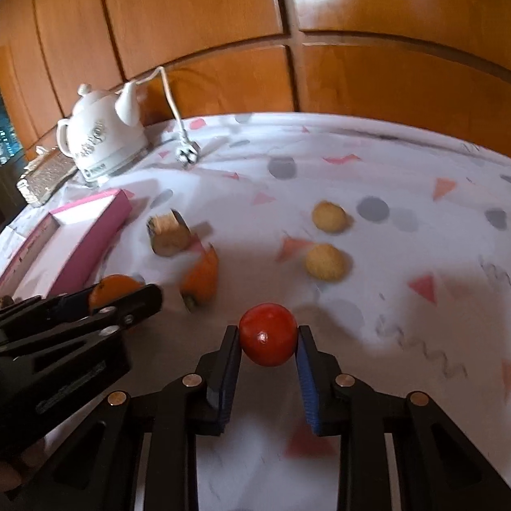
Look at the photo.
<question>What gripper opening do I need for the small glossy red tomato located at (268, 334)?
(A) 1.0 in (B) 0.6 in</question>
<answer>(A)</answer>
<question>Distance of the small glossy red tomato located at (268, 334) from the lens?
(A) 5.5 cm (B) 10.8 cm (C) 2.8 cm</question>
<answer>(B)</answer>
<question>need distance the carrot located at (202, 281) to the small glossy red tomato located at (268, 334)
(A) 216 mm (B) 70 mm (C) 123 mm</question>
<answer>(B)</answer>
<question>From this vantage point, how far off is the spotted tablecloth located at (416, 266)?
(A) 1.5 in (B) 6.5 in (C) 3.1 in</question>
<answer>(B)</answer>
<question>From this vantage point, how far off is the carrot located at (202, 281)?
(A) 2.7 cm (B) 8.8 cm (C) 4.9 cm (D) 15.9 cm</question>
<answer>(D)</answer>
